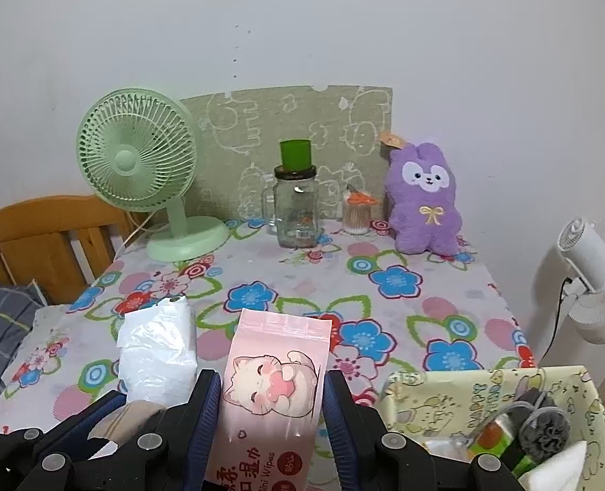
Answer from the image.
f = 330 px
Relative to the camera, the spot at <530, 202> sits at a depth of 25.1 in.
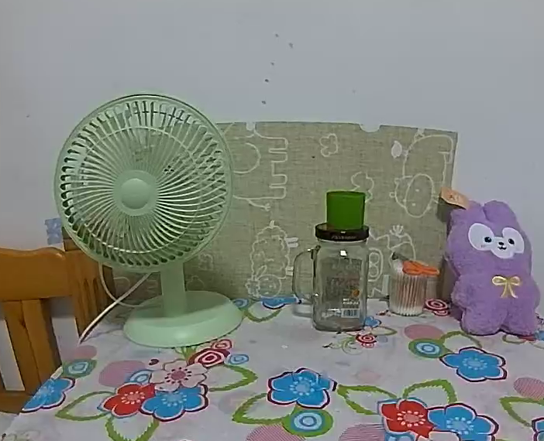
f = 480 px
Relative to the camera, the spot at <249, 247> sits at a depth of 31.0 in.
